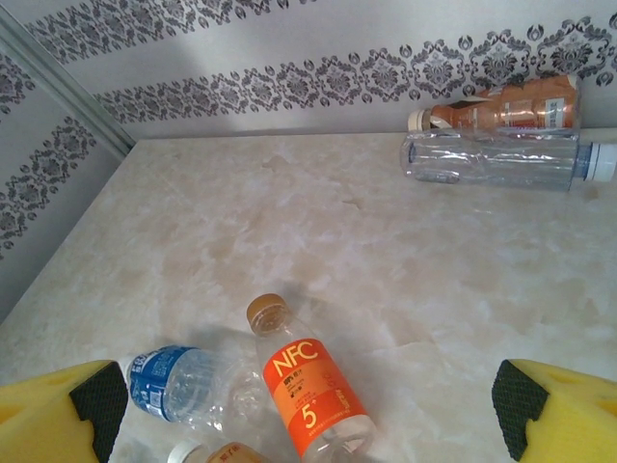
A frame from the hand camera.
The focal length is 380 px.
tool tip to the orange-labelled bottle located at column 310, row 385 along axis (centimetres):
13.5
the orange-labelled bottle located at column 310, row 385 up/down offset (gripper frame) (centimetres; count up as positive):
-14.9
